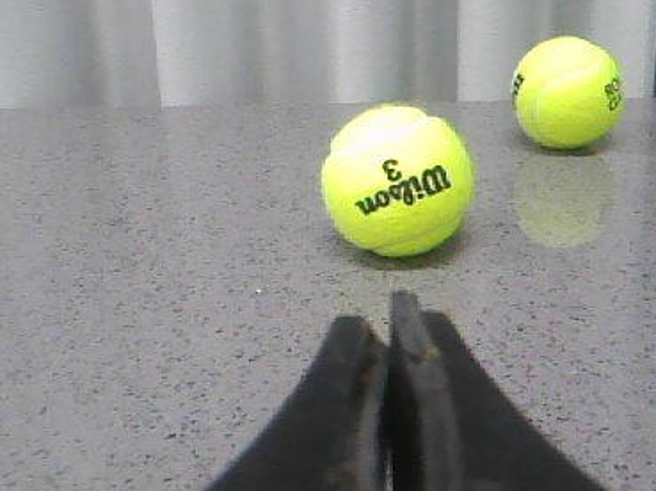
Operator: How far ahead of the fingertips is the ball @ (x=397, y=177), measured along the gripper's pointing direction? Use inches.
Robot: 9.4 inches in the pointing direction.
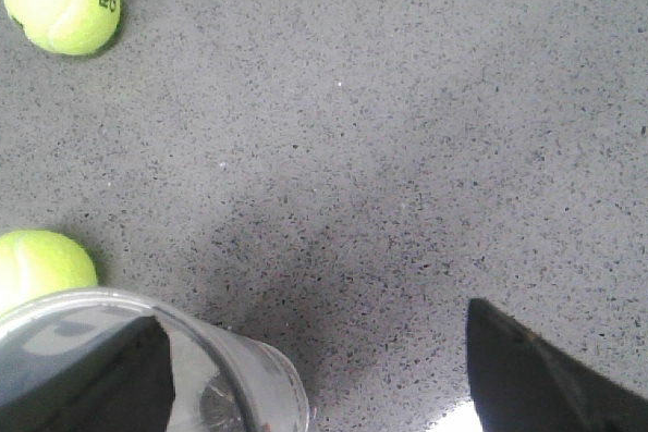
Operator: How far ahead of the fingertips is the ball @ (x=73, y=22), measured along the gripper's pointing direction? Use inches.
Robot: 9.5 inches in the pointing direction.
